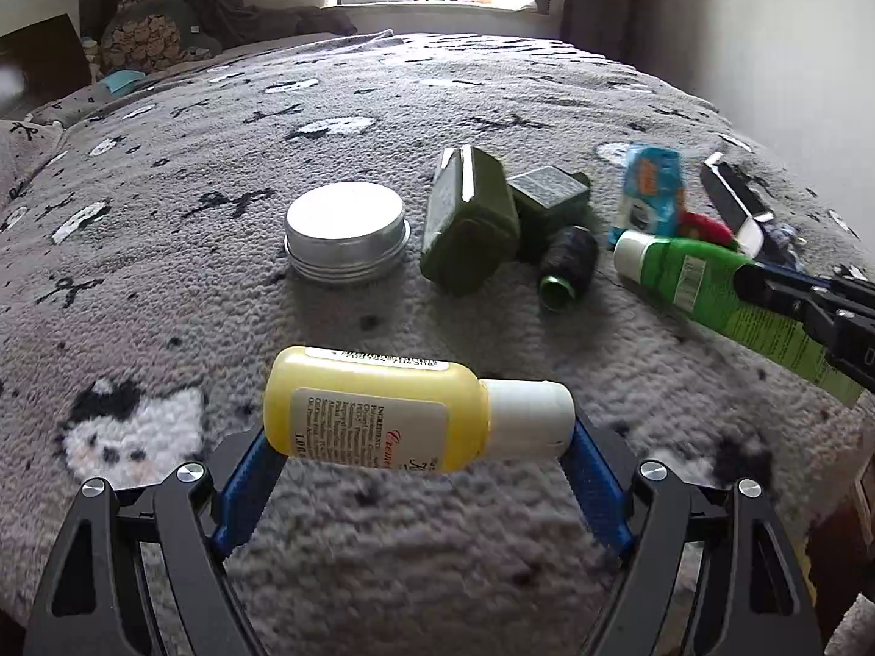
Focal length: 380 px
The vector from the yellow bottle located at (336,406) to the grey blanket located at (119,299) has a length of 20.6 centimeters.
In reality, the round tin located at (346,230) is 6.6 centimeters wide.
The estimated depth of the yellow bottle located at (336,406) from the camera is 8.4 centimeters.
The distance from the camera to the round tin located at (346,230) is 18.0 centimeters.
